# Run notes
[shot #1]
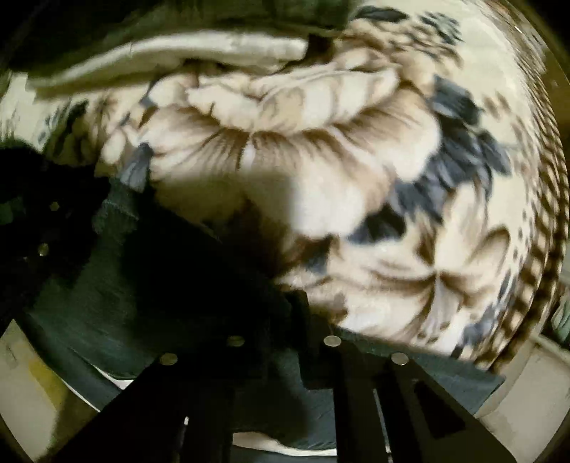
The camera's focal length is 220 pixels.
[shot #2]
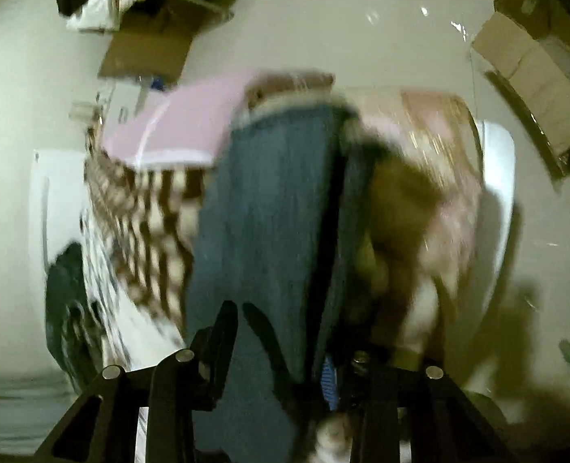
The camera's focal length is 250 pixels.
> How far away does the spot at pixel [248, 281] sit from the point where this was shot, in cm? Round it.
Around 12cm.
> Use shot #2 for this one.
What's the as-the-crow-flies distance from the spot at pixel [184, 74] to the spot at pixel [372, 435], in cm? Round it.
Roughly 188cm in a straight line.
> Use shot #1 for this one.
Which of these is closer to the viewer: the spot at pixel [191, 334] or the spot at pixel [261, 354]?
The spot at pixel [261, 354], I think.
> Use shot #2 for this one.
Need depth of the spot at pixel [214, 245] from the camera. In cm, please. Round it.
Its depth is about 14cm.
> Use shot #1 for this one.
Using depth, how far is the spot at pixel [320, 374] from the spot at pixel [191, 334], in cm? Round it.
My estimate is 9cm.
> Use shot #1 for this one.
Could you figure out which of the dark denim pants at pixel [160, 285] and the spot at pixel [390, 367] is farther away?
The dark denim pants at pixel [160, 285] sits farther back.
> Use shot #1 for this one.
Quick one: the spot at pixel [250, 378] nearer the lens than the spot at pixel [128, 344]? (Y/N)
Y
